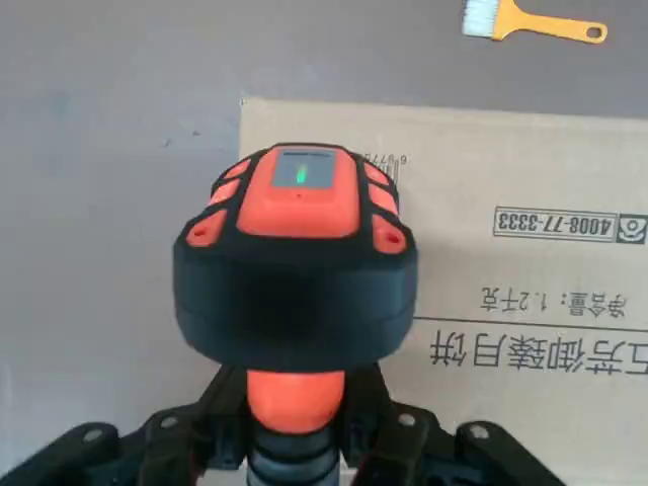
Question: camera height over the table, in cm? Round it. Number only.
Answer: 43

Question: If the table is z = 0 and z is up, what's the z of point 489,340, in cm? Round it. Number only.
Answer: 23

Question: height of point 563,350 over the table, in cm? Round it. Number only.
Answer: 23

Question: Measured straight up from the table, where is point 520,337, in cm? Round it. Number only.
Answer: 23

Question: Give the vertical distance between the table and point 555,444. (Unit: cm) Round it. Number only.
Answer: 23

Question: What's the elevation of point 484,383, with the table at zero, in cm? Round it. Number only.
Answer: 23

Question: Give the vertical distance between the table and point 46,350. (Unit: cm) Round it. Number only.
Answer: 0

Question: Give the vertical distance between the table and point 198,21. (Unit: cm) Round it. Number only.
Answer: 0

